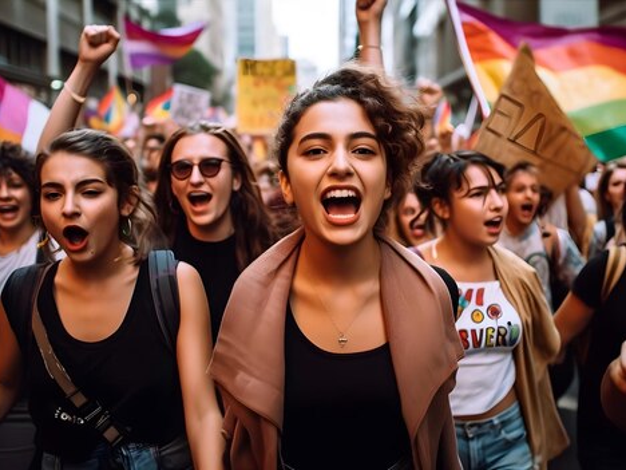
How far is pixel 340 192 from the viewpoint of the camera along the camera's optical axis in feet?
7.05

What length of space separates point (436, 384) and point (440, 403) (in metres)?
0.11

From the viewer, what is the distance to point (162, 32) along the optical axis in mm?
12627

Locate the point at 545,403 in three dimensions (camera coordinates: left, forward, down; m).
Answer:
(-1.13, 3.59, 0.82)

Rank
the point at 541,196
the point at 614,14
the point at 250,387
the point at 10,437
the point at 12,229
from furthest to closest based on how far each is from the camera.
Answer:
the point at 614,14 > the point at 541,196 > the point at 12,229 > the point at 10,437 > the point at 250,387

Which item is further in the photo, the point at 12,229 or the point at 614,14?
the point at 614,14

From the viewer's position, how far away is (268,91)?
10.9 meters

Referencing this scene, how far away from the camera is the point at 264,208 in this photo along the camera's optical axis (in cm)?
407

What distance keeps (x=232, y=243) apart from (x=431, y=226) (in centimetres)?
179

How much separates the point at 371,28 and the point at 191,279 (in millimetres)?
1410

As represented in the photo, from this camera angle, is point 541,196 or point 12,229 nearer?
point 12,229

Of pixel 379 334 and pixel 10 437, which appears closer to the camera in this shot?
pixel 379 334

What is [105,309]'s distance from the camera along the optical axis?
2.64 meters

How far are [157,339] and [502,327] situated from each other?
5.23ft

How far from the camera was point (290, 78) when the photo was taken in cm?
1093

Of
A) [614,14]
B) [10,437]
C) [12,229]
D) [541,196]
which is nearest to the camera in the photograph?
[10,437]

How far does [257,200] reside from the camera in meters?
4.04

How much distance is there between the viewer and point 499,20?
20.9ft

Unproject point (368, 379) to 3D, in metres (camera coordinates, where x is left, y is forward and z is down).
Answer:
(-0.16, 2.16, 0.42)

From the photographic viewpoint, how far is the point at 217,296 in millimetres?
3498

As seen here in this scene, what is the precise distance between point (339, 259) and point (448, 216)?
1507 mm

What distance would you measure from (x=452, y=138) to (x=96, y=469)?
19.0 ft

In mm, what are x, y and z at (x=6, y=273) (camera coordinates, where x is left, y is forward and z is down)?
(1610, 3900, 203)
